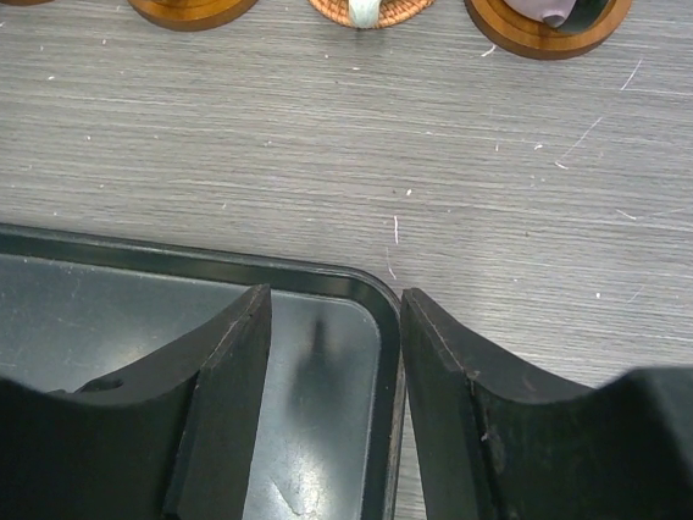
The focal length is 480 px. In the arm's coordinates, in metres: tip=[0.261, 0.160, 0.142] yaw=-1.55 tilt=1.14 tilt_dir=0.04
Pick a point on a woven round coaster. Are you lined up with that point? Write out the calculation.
Woven round coaster: at (330, 3)
Spot straight below the gripper: (347, 331)
Error right in the image ≈ -0.011 m
Error up in the image ≈ 0.214 m
Image right, in the arm's axes = (cos(yaw), sin(yaw)) = (cos(-1.55), sin(-1.55)) = (0.021, -1.000)
Image up, in the arm's axes = (-sin(yaw), cos(yaw)) = (1.000, 0.021)
Move = error right × image right + error up × image up = -0.011 × (0.021, -1.000) + 0.214 × (1.000, 0.021) = (0.214, 0.015) m
Goal = tip + move = (0.261, 0.160) + (0.214, 0.015) = (0.475, 0.175) m
Distance to move = √(0.214² + 0.015²) = 0.215 m
Lined up (within 0.02 m)? 0.215 ≥ 0.02, so no
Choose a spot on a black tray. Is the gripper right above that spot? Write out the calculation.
Black tray: at (59, 308)
Spot straight below the gripper: (347, 331)
Error right in the image ≈ -0.171 m
Error up in the image ≈ 0.014 m
Image right, in the arm's axes = (cos(yaw), sin(yaw)) = (cos(-1.55), sin(-1.55)) = (0.021, -1.000)
Image up, in the arm's axes = (-sin(yaw), cos(yaw)) = (1.000, 0.021)
Move = error right × image right + error up × image up = -0.171 × (0.021, -1.000) + 0.014 × (1.000, 0.021) = (0.010, 0.171) m
Goal = tip + move = (0.261, 0.160) + (0.010, 0.171) = (0.271, 0.331) m
Distance to move = √(0.010² + 0.171²) = 0.171 m
Lined up (within 0.02 m)? 0.171 ≥ 0.02, so no
